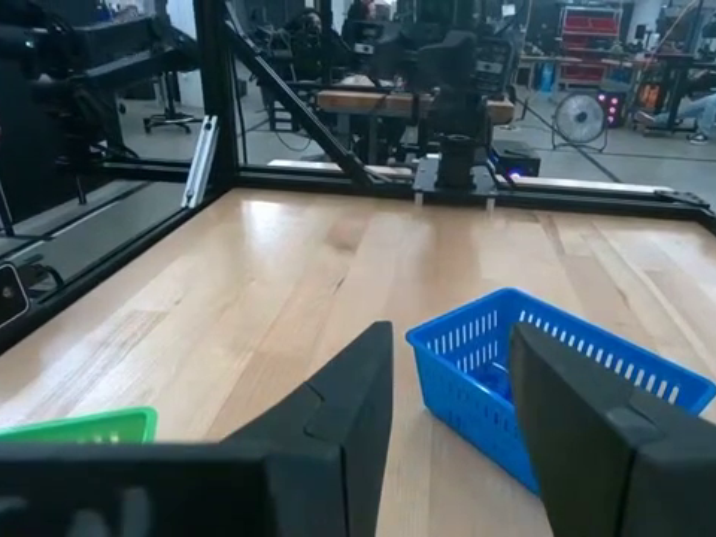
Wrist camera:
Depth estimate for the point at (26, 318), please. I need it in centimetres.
roughly 40.9 centimetres
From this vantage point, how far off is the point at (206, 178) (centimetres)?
roughly 70.7 centimetres
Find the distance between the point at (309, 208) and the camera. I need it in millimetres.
roughly 679 millimetres
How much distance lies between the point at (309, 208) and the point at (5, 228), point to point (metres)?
roughly 3.002 metres
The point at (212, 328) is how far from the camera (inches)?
roughly 16.1 inches
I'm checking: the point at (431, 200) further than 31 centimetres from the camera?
yes
